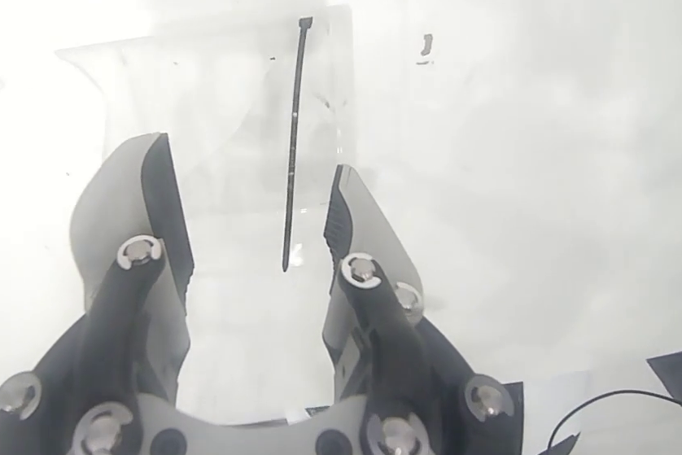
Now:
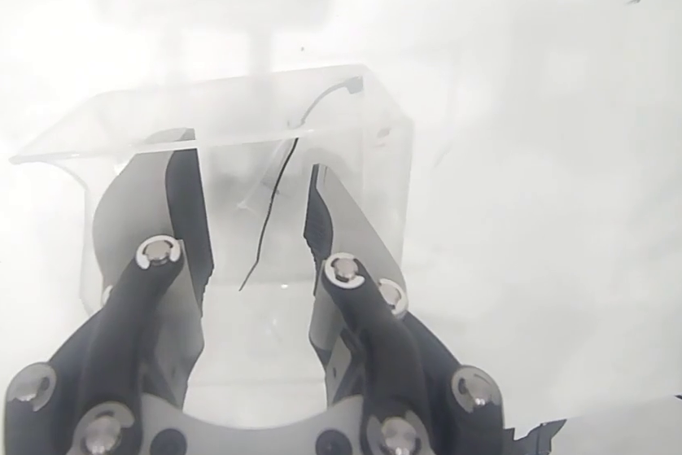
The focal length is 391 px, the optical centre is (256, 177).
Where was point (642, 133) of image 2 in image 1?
[637, 69]
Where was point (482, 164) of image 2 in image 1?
[500, 92]
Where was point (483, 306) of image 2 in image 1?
[500, 241]
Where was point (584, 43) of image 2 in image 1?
out of view
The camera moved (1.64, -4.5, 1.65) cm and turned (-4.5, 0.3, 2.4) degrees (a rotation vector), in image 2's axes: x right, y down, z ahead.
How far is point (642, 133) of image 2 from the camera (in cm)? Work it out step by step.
Same point in image 1: (637, 69)
Lens distortion: too large to triangulate
Depth ~ 12.3 cm
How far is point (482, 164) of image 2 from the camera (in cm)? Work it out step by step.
Same point in image 1: (500, 92)
Lens distortion: small
Corrected for the turn = (500, 92) rotated by (4.5, -0.3, -2.4) degrees = (498, 49)
Disparity in y = 49 - 164 = -115 px
Pixels from centre = 49 - 177 = -128 px
Depth = (focal length * move down - pixels from centre * move ahead) / disparity = (391 * (-4.5) - (-128) * 1.65) / (-115) = (-1759.5 - (-211.2)) / (-115) = -1548.3 / (-115) = 13.5 cm
